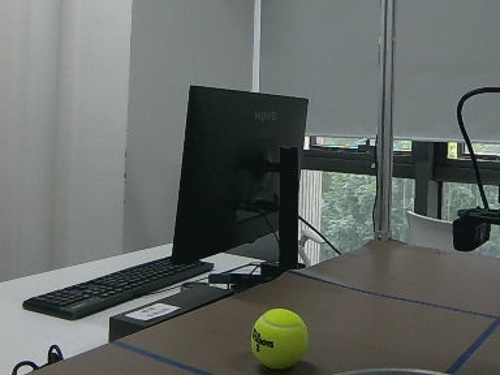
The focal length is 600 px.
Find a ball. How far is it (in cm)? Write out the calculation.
Location: (280, 333)
Edges: (251, 339), (307, 339)
Size in the image = 307 - 251 = 56 px
Physical size ≈ 6.6 cm
Depth = focal length × physical size / size in the image = 600 × 6.6 / 56 = 70.7 cm
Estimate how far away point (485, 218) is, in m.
0.639
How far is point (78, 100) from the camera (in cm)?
250.8
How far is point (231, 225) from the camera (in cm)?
120.5
